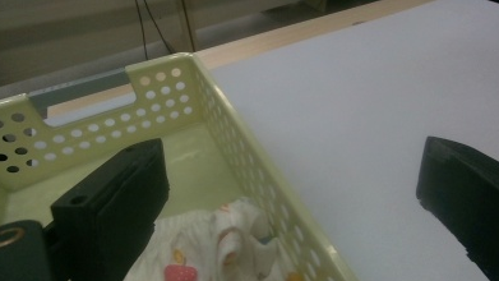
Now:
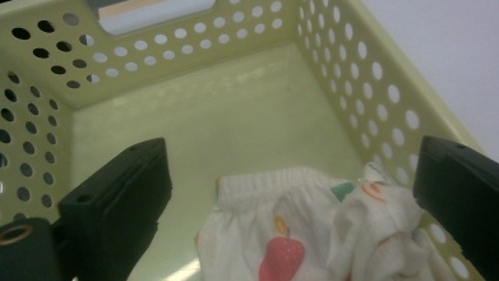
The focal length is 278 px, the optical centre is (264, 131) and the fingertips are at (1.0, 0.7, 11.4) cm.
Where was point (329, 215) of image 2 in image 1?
[211, 239]
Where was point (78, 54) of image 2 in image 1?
[21, 143]
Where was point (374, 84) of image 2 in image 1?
[235, 143]
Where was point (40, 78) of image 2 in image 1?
out of view
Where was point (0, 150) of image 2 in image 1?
out of view
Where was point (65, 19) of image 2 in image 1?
[13, 118]
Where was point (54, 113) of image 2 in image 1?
out of view
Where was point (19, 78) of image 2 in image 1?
out of view
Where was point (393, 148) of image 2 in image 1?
[262, 186]
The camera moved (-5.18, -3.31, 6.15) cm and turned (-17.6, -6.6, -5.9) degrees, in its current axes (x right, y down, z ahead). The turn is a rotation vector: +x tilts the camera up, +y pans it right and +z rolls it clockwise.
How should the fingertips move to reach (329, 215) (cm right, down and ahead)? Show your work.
In image 1: (211, 239)
Lens distortion: small
Without the rotation = (211, 239) rotated by (17.6, 6.6, 5.9) degrees = (240, 144)
Shift in x = 240 - 329 = -89 px
Pixels from centre = 240 - 264 = -24 px
Depth = (focal length * move right - pixels from centre * move ahead) / shift = (278 * (-5.18) - (-24) * 6.15) / (-89) = (-1440.04 - (-147.6)) / (-89) = -1292.44 / (-89) = 14.5 cm
Right of the camera = (x - centre x) * depth / focal length = (329 - 264) * 14.5 / 278 = 3.4 cm
Down from the camera = (y - centre y) * depth / focal length = (215 - 131) * 14.5 / 278 = 4.4 cm
From the fingertips = (right, down, depth) - fingertips = (3.4, 4.4, 14.5) - (1.0, 0.7, 11.4) = (2.4, 3.7, 3.1) cm
Would the fingertips close on that exact spot? no
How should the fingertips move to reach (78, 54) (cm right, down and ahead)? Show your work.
In image 1: (21, 143)
Lens distortion: small
Without the rotation = (21, 143) rotated by (17.6, 6.6, 5.9) degrees = (67, 36)
Shift in y = 36 - 54 = -18 px
Pixels from centre = 36 - 131 = -95 px
Depth = (focal length * move down - pixels from centre * move ahead) / shift = (278 * (-3.31) - (-95) * 6.15) / (-18) = (-920.18 - (-584.25)) / (-18) = -335.93 / (-18) = 18.7 cm
Right of the camera ~ -12.7 cm
Down from the camera ~ -5.3 cm
From the fingertips = (right, down, depth) - fingertips = (-12.7, -5.3, 18.7) - (1.0, 0.7, 11.4) = (-13.7, -6.0, 7.3) cm
Would the fingertips close on that exact spot? no
